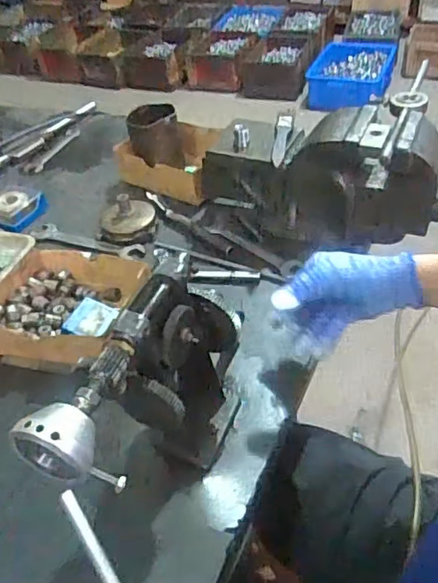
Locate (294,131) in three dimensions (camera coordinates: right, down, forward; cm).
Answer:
(10.1, -20.9, 73.0)

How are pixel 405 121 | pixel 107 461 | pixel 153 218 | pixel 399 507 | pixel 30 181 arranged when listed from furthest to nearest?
pixel 30 181 → pixel 153 218 → pixel 405 121 → pixel 399 507 → pixel 107 461

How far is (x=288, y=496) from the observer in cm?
60.1

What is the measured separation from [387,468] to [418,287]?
0.232 m

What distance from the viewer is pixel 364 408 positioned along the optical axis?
122.8 cm

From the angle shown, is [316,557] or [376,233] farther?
[376,233]

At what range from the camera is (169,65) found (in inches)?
107.84

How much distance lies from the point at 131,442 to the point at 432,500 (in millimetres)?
331

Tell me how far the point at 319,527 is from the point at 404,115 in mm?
493

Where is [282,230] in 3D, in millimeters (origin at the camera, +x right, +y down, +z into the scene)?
(86, -81, 734)

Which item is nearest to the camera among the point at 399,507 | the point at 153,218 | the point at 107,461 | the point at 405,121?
the point at 107,461

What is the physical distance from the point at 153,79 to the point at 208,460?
8.176 feet

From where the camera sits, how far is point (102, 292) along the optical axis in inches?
27.35

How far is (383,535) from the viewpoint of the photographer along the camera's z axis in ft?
1.859

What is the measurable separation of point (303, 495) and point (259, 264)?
0.936ft

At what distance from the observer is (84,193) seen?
90.8cm

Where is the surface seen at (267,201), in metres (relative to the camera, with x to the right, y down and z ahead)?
(0.066, -0.119, 0.733)

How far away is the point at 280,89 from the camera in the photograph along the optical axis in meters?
2.647

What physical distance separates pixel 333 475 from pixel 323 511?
39 millimetres

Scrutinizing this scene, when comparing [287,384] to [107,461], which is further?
[287,384]

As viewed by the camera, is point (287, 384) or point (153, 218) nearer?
point (287, 384)

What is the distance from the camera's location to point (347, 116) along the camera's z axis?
67.7 cm

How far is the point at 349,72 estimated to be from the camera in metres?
2.489
